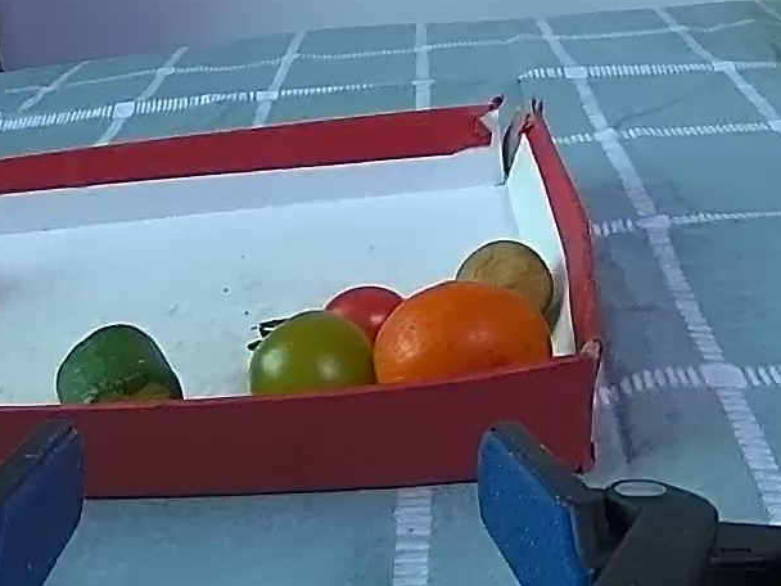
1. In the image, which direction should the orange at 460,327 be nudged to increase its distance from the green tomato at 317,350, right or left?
right
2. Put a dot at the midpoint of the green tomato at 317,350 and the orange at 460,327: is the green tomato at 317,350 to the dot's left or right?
left
